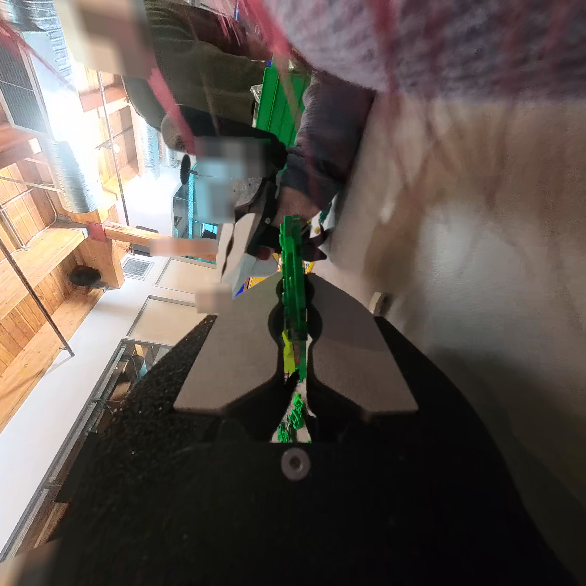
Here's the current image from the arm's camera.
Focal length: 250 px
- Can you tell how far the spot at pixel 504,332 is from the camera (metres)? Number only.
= 0.085
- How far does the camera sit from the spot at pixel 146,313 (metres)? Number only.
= 4.453
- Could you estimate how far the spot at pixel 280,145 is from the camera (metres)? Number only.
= 0.267
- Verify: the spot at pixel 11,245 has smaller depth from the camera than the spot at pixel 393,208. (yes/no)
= no
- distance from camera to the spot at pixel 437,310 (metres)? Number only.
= 0.115
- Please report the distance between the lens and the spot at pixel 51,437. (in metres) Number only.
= 2.962
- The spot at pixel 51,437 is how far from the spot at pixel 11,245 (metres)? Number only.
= 2.355
